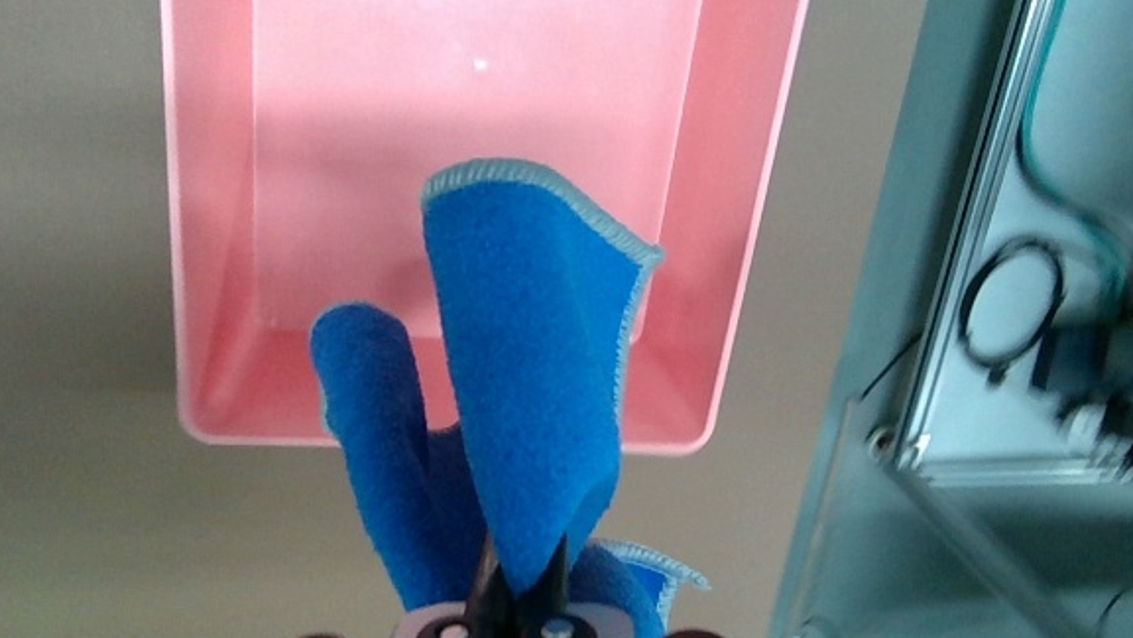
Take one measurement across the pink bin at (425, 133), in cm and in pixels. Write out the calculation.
Real size ≈ 23.8 cm
Edge pixels: (168, 133), (777, 133)
Size in the image = 777 - 168 = 609 px
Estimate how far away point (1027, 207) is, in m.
1.218
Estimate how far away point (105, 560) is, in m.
0.449
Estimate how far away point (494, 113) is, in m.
0.391
